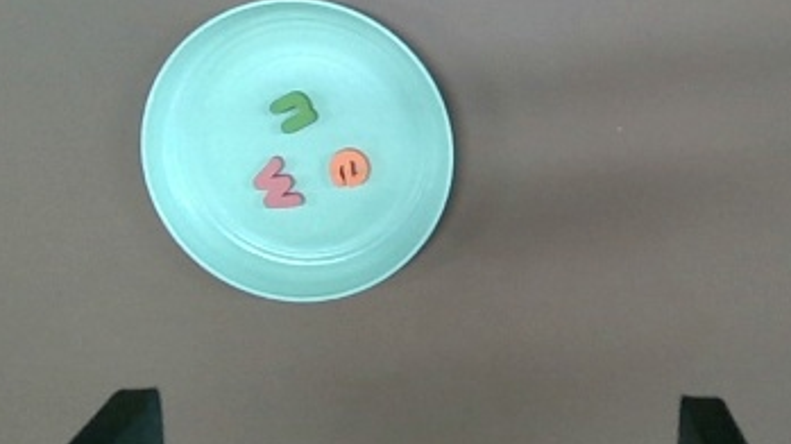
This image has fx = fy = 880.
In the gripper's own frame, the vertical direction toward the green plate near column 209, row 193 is down.
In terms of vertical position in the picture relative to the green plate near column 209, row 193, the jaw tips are further down.
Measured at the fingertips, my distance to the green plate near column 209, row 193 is 44.6cm.
